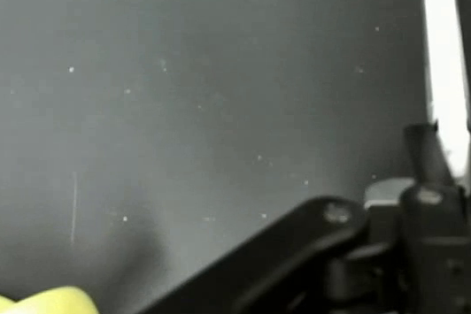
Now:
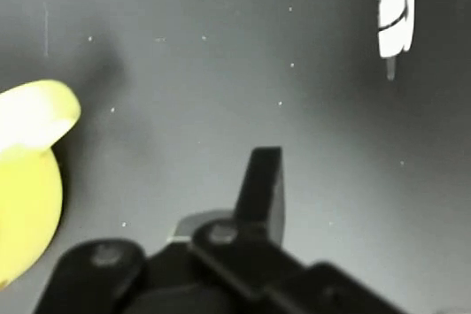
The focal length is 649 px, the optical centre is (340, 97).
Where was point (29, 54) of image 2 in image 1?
[53, 240]
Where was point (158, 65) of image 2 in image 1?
[205, 250]
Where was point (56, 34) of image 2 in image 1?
[84, 214]
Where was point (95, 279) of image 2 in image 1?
on the gripper
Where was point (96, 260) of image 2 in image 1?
on the gripper
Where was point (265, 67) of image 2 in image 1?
hidden
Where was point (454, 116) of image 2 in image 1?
out of view
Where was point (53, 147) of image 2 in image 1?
out of view
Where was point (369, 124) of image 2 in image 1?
out of view
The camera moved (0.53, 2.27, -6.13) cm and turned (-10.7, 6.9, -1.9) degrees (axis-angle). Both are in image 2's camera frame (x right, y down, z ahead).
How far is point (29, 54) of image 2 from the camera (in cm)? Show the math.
In image 1: (53, 240)
Lens distortion: small
With the camera's turn undone = (53, 240) rotated by (10.7, -6.9, 1.9) degrees = (-41, 110)
Disparity in x = -41 − 29 = -70 px
Pixels from centre = -41 − 340 = -381 px
Depth = (focal length × move right − pixels from centre × move ahead) ÷ disparity = (649 × 0.53 − (-381) × (-6.13)) ÷ (-70) = (343.97 − 2335.53) ÷ (-70) = -1991.56 ÷ (-70) = 28.5 cm
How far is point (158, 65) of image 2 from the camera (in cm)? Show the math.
In image 1: (205, 250)
Lens distortion: small
With the camera's turn undone = (205, 250) rotated by (10.7, -6.9, 1.9) degrees = (122, 123)
Disparity in y = 123 − 65 = 58 px
Pixels from centre = 123 − 97 = 26 px
Depth = (focal length × move down − pixels from centre × move ahead) ÷ disparity = (649 × 2.27 − 26 × (-6.13)) ÷ 58 = (1473.23 − (-159.38)) ÷ 58 = 1632.61 ÷ 58 = 28.1 cm
